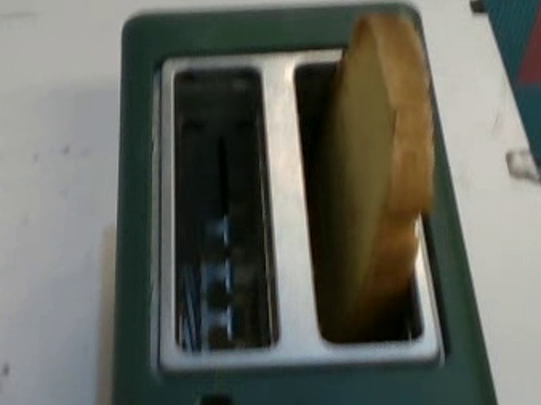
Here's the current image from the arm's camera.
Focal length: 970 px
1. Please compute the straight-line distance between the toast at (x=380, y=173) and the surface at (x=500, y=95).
29.8 cm
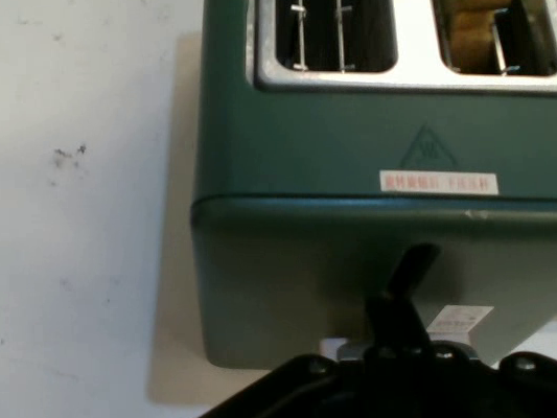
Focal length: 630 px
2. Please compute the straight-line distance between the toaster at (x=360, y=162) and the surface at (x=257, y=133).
2.8 cm
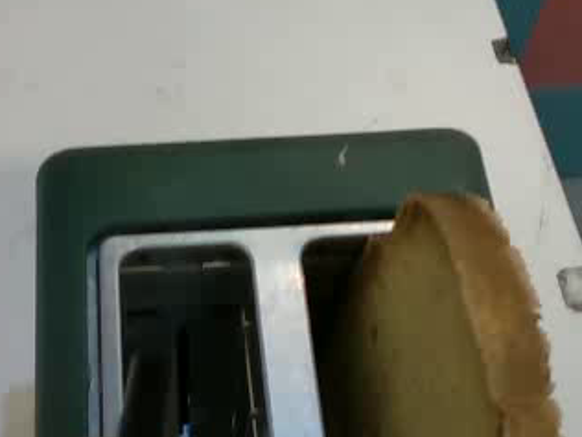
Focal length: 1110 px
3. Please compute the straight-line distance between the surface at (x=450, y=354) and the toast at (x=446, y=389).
0.8 cm
